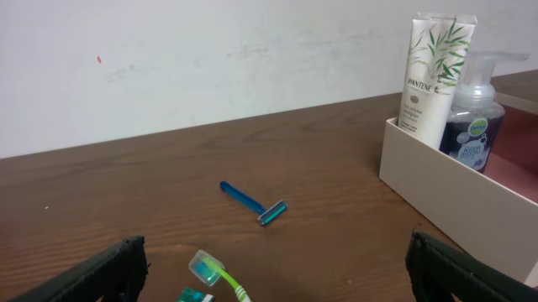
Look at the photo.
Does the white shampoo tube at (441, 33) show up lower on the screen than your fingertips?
No.

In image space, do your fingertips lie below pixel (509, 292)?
No.

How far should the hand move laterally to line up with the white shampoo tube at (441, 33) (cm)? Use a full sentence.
To be in line with the white shampoo tube, the fingertips should slide 16.6 centimetres right.

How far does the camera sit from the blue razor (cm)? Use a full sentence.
The z-distance from the camera to the blue razor is 33.7 centimetres.

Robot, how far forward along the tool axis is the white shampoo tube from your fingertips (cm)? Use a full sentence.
The remaining forward travel before the fingers are even with the white shampoo tube is 21.6 centimetres.

